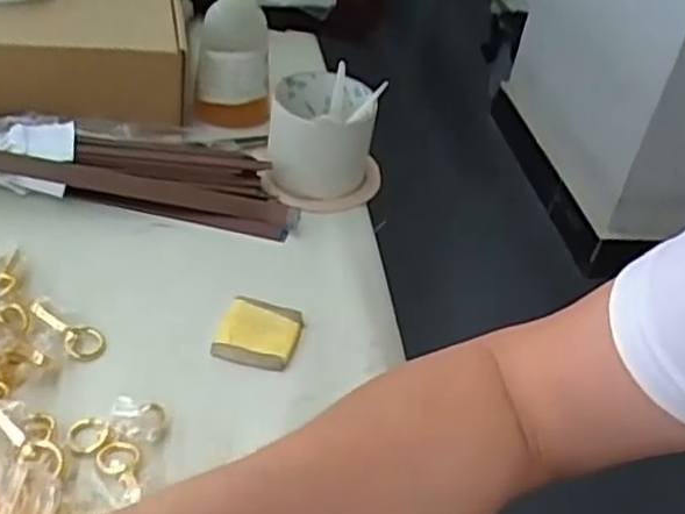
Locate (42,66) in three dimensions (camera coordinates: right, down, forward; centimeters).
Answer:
(-22.4, -14.2, 57.8)

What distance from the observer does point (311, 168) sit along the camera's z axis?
0.648 meters

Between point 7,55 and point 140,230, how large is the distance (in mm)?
164

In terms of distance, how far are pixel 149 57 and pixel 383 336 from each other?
28.1 cm

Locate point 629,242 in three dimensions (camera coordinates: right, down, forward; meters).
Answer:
(0.715, -0.036, 1.981)

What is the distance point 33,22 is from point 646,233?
1681 mm

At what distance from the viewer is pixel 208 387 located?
0.530 meters

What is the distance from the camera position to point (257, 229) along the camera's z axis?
22.51 inches

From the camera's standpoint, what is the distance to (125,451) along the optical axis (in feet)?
1.314

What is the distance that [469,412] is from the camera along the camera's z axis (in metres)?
0.371

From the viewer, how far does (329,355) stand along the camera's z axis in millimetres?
484

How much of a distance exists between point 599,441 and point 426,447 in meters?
0.087

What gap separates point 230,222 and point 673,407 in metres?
0.342

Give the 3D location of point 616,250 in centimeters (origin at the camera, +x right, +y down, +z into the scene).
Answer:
(68.6, -1.6, 198.8)

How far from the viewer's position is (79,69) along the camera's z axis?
1.879 feet

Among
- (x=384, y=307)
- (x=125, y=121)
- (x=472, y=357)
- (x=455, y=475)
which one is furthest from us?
(x=125, y=121)

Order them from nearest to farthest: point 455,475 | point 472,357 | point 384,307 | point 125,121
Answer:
point 455,475
point 472,357
point 384,307
point 125,121

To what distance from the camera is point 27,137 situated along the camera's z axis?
563 millimetres

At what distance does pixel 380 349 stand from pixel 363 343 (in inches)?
0.47

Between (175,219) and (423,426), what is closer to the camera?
(423,426)

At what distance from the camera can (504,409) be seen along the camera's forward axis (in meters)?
0.377

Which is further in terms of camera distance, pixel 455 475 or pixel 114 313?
pixel 114 313

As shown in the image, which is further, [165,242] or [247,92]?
[247,92]
